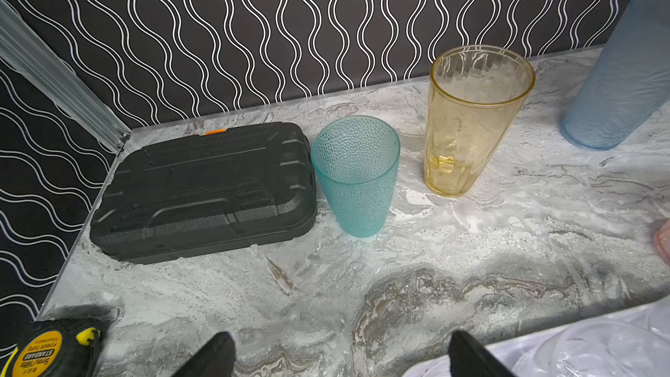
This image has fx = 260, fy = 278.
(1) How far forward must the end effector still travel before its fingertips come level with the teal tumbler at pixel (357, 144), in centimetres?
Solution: 19.7 centimetres more.
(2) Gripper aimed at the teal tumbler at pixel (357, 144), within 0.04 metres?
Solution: Yes.
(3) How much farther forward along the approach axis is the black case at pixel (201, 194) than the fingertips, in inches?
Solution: Close to 7.7 inches.
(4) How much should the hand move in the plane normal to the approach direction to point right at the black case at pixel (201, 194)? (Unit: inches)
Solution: Go 6.1 inches to the left and 1.5 inches down.
